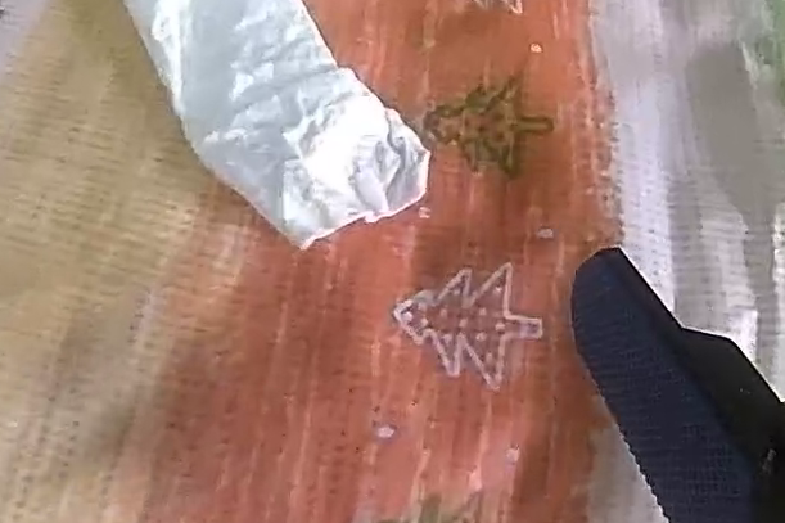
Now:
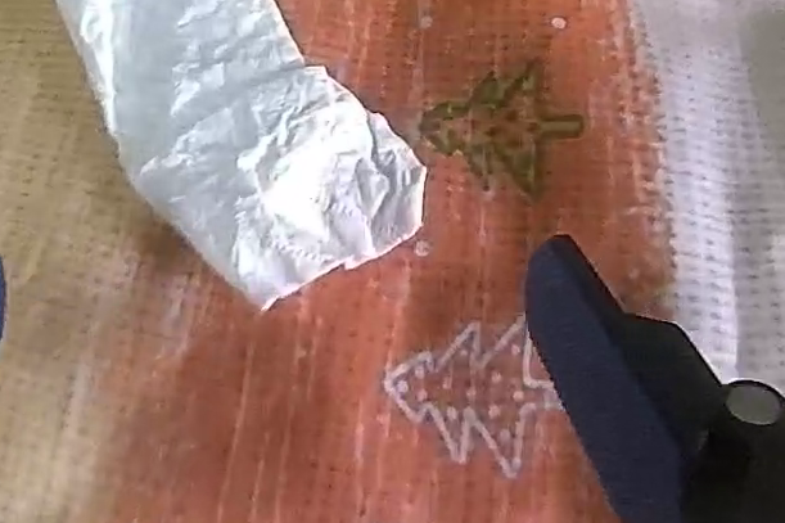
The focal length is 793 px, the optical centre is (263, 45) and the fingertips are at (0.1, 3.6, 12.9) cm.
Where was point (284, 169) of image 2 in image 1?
[320, 143]
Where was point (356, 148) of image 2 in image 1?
[376, 133]
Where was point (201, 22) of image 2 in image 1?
[253, 29]
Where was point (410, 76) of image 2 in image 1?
[417, 83]
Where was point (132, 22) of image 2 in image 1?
[195, 27]
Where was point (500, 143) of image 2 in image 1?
[487, 137]
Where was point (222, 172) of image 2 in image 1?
[272, 143]
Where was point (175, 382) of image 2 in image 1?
[227, 306]
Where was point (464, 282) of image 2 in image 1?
[458, 239]
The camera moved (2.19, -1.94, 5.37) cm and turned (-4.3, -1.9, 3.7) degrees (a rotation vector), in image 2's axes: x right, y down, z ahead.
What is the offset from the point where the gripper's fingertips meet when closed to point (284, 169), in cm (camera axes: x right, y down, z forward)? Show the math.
In image 1: (320, 143)
Lens distortion: small
Corrected for the turn = (320, 143) rotated by (4.3, 1.9, -3.7) degrees = (350, 79)
Parallax in y = 79 − 169 = -90 px
Pixels from centre = 79 − 45 = 34 px
Depth = (focal length × move down − pixels from centre × move ahead) / parallax = (793 × (-1.94) − 34 × 5.37) / (-90) = (-1538.42 − 182.58) / (-90) = -1721 / (-90) = 19.1 cm
Right of the camera = (x − centre x) × depth / focal length = (284 − 263) × 19.1 / 793 = 0.5 cm
Down from the camera = (y − centre y) × depth / focal length = (169 − 45) × 19.1 / 793 = 3.0 cm
Offset = (right, down, depth) − fingertips = (0.5, 3.0, 19.1) − (0.1, 3.6, 12.9) = (0.4, -0.6, 6.2) cm
Between the fingers? no
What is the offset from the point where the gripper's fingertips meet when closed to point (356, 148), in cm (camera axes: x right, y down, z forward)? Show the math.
In image 1: (376, 133)
Lens distortion: small
Corrected for the turn = (376, 133) rotated by (4.3, 1.9, -3.7) degrees = (406, 65)
Parallax in y = 65 − 148 = -83 px
Pixels from centre = 65 − 45 = 20 px
Depth = (focal length × move down − pixels from centre × move ahead) / parallax = (793 × (-1.94) − 20 × 5.37) / (-83) = (-1538.42 − 107.4) / (-83) = -1645.82 / (-83) = 19.8 cm
Right of the camera = (x − centre x) × depth / focal length = (356 − 263) × 19.8 / 793 = 2.3 cm
Down from the camera = (y − centre y) × depth / focal length = (148 − 45) × 19.8 / 793 = 2.6 cm
Offset = (right, down, depth) − fingertips = (2.3, 2.6, 19.8) − (0.1, 3.6, 12.9) = (2.2, -1.0, 6.9) cm
Between the fingers? no
